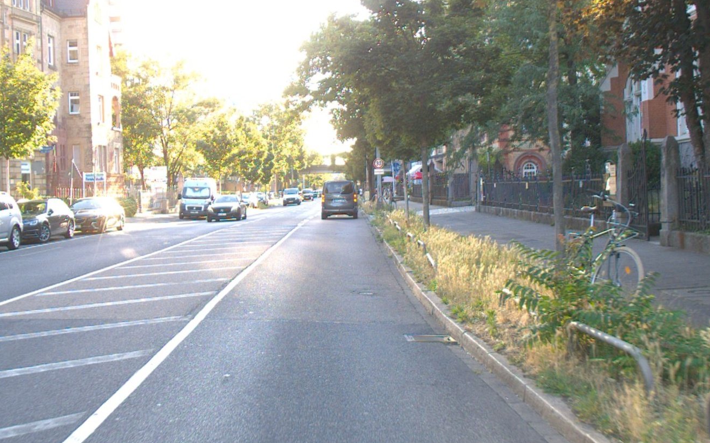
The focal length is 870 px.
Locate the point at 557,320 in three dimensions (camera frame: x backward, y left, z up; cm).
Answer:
(-706, -161, -75)

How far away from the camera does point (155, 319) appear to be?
34.5 ft

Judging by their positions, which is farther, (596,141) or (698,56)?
(596,141)

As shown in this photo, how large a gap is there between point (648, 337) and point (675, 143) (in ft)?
36.6

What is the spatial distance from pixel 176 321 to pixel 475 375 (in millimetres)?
4103

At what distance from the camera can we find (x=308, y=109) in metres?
56.7

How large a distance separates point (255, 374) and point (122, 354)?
1599mm

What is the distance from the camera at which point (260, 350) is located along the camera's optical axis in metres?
8.58

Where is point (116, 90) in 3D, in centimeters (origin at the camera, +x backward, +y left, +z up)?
(-6790, 1878, 985)

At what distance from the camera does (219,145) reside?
66512 millimetres

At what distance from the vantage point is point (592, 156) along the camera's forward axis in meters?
37.5

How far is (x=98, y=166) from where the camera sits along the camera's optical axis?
205 feet

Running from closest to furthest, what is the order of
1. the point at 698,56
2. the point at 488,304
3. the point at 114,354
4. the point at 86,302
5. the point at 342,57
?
1. the point at 114,354
2. the point at 488,304
3. the point at 86,302
4. the point at 698,56
5. the point at 342,57

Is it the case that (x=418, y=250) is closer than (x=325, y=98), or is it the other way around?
(x=418, y=250)

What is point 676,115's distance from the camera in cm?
1474

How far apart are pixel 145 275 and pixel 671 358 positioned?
11.7 m

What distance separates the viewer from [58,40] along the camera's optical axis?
6012 centimetres

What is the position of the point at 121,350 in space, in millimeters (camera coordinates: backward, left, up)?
(-8404, 2258, -1191)

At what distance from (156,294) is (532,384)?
744 centimetres

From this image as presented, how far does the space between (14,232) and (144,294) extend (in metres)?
15.0

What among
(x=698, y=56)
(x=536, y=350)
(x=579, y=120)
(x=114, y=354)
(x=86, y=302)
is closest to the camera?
(x=536, y=350)

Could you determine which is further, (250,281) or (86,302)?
(250,281)

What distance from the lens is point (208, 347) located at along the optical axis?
8725 mm
